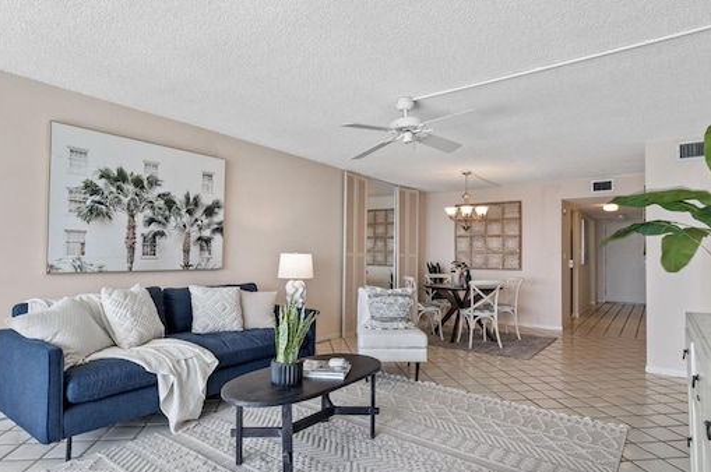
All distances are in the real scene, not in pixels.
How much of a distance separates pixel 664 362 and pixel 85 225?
18.6 ft

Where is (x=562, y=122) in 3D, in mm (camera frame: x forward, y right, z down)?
(3910, 1955, -1068)

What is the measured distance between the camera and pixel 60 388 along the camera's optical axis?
7.34 ft

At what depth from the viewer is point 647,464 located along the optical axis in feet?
7.58

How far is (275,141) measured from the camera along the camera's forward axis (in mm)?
4667

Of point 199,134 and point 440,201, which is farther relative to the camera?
point 440,201

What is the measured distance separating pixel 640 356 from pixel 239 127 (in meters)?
5.37

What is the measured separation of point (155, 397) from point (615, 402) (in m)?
3.58

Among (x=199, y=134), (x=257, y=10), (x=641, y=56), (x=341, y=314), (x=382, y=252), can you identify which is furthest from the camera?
(x=382, y=252)

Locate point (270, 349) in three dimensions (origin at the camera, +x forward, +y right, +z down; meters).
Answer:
(3.52, -0.75, 1.00)

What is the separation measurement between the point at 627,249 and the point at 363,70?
1016 cm

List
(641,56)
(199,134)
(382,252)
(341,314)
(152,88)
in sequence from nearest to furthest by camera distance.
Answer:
(641,56) < (152,88) < (199,134) < (341,314) < (382,252)

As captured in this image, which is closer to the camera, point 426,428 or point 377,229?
point 426,428

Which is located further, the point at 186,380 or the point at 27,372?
the point at 186,380

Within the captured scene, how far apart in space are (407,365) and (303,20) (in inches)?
140

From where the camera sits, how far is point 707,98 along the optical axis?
3.30 m

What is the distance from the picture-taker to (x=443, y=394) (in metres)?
3.46

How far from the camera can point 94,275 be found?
11.1 feet

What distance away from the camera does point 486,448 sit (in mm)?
2469

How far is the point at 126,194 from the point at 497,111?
335 centimetres

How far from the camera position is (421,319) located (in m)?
7.40

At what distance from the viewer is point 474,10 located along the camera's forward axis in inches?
85.2

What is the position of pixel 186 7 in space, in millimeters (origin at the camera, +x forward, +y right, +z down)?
(2170, -881, -1184)
